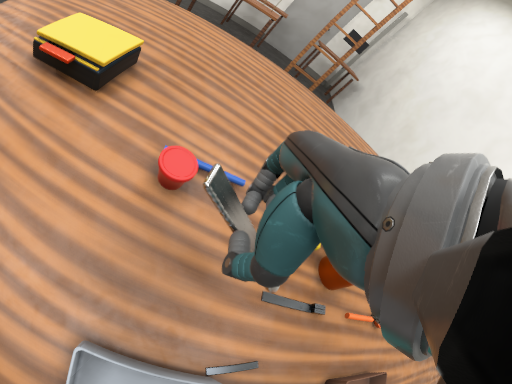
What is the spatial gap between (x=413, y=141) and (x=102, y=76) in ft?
8.665

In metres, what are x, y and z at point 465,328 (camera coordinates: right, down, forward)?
(0.028, 0.018, 0.016)

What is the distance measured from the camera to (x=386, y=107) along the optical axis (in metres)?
2.595

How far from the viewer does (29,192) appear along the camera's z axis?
0.215 meters

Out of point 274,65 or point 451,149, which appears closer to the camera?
point 274,65

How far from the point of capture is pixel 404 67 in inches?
98.83

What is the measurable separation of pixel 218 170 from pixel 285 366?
0.392 meters

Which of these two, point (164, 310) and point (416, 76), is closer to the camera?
point (164, 310)

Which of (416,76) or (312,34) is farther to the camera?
(312,34)

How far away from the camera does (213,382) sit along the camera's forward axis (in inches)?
8.57

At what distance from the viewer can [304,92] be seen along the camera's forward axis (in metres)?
1.016

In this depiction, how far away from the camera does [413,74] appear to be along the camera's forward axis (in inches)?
90.37

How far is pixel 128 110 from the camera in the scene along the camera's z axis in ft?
1.286

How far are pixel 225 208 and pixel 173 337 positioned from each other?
24.8 cm

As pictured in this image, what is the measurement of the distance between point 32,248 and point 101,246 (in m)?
0.112

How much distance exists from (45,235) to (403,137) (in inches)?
112.69

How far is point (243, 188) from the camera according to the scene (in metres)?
0.478

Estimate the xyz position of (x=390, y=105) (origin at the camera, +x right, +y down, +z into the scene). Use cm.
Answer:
(185.0, -119.0, 253.4)

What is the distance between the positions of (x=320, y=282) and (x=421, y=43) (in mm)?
3988

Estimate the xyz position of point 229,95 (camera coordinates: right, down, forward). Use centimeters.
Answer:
(-7.9, -28.7, 62.1)

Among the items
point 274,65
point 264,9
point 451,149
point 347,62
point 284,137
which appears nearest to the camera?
point 284,137

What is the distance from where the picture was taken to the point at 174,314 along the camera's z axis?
0.279 m

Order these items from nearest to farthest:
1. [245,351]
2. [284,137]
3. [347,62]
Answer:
[245,351]
[284,137]
[347,62]
